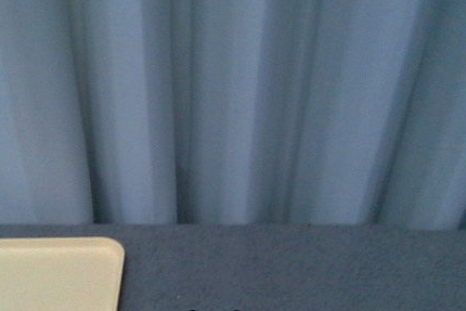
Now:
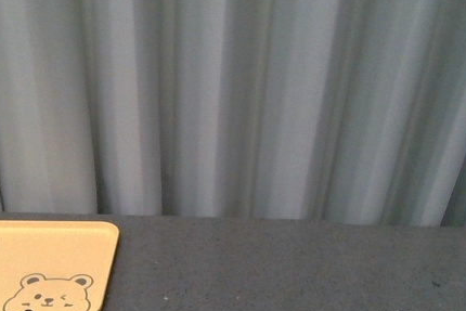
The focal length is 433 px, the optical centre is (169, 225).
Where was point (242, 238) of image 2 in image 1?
[287, 255]
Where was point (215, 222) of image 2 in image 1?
[248, 232]
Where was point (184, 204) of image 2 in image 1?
[206, 208]
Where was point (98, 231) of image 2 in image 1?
[95, 250]
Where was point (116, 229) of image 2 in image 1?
[120, 247]
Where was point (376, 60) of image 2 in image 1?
out of view
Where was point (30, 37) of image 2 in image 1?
out of view
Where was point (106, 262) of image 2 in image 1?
[110, 299]
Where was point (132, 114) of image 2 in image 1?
[137, 92]
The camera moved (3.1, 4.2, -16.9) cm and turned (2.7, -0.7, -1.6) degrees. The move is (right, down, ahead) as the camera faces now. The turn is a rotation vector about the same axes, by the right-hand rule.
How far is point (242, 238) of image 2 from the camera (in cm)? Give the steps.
Same point in image 1: (287, 255)
Lens distortion: small
Without the rotation = (287, 255) rotated by (-2.7, 0.7, 1.6) degrees = (292, 279)
Disparity in x = 292 - 242 = 50 px
Pixels from centre = 292 - 169 = 123 px
Depth = (focal length · move right - pixels from centre · move ahead) / disparity = (433 · 3.1 - 123 · (-16.9)) / 50 = (1342.3 - (-2078.7)) / 50 = 3421 / 50 = 68.4 cm
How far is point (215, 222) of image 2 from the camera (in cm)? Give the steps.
Same point in image 1: (248, 232)
Lens distortion: small
Without the rotation = (248, 232) rotated by (-2.7, 0.7, 1.6) degrees = (253, 255)
Disparity in x = 253 - 215 = 38 px
Pixels from centre = 253 - 169 = 84 px
Depth = (focal length · move right - pixels from centre · move ahead) / disparity = (433 · 3.1 - 84 · (-16.9)) / 38 = (1342.3 - (-1419.6)) / 38 = 2761.9 / 38 = 72.7 cm
